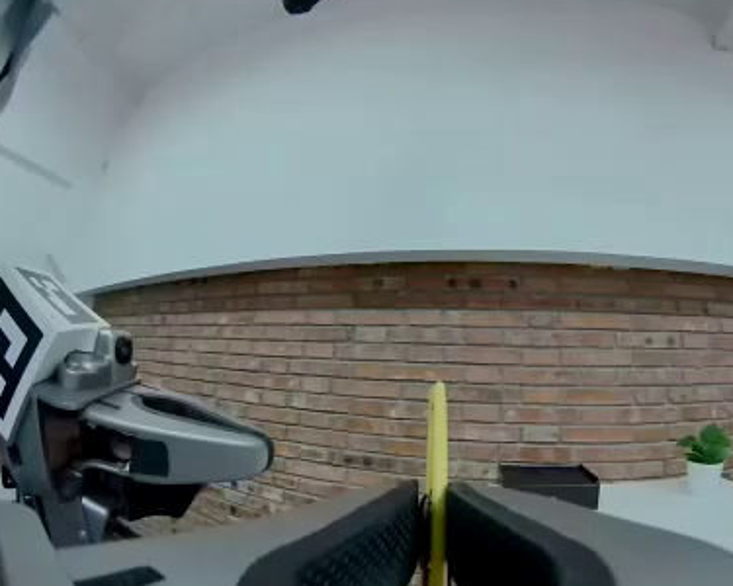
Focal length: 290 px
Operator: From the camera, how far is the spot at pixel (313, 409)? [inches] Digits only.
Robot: 39.1
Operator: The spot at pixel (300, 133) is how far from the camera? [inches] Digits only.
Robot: 44.2
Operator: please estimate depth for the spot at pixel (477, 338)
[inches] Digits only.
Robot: 33.9
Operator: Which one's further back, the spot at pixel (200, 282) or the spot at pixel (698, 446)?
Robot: spot at pixel (200, 282)
